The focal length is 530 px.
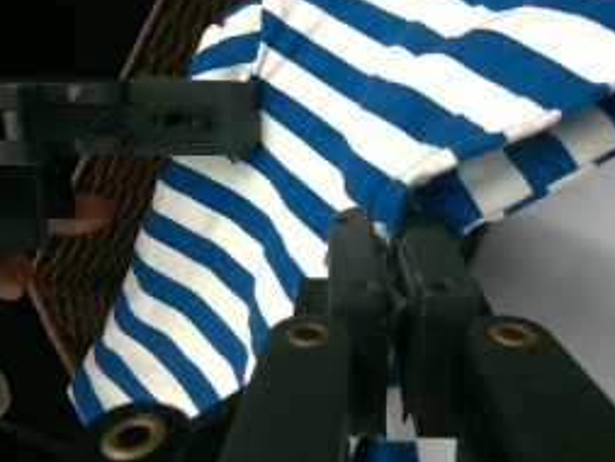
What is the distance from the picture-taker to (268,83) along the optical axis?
0.557 ft

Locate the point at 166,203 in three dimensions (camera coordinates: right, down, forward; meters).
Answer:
(-0.047, -0.009, 0.179)

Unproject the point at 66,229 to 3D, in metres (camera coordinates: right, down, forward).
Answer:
(-0.087, -0.001, 0.195)

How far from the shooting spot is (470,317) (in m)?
0.074

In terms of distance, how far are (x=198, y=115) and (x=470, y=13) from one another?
0.080 m

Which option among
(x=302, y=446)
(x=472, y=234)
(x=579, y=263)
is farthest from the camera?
(x=472, y=234)

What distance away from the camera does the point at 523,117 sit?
0.306ft

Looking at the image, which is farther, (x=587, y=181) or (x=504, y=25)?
(x=587, y=181)

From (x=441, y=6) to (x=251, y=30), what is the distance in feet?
0.207

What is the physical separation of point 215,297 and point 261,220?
30mm

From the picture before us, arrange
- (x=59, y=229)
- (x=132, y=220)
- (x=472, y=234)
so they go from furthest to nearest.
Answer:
(x=132, y=220) > (x=472, y=234) > (x=59, y=229)

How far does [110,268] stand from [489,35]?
1.305 feet

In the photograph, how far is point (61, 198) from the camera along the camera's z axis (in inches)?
7.28

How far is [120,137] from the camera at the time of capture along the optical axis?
15.1cm

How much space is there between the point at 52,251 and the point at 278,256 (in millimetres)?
322

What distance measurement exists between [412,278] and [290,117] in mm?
94

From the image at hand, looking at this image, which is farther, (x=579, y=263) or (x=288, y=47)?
(x=579, y=263)

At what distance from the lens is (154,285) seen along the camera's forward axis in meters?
0.183

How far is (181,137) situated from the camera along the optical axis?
15.7 centimetres

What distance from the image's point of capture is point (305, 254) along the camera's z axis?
137 mm

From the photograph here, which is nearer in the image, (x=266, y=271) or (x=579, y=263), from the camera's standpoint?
(x=266, y=271)

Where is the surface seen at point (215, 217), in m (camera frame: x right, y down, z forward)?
(-0.029, -0.004, 0.171)

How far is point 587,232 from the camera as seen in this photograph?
25.6cm
